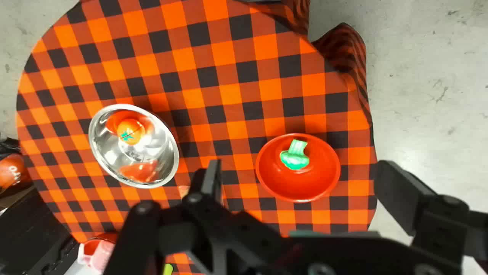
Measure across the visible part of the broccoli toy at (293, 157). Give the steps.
True size: about 5.6 cm
Edges: (286, 166), (305, 146)
Size in pixels = sqrt((305 - 286)^2 + (166 - 146)^2) = 28 px
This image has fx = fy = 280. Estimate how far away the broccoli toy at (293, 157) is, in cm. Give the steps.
Distance from the camera = focal length * true size / size in pixels = 280 * 5.6 / 28 = 56.0 cm
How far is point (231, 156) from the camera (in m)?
0.636
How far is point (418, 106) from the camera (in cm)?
125.2
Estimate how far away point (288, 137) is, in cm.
57.7
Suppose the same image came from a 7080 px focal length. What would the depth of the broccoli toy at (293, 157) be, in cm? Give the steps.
Distance from the camera = focal length * true size / size in pixels = 7080 * 5.6 / 28 = 1416.0 cm
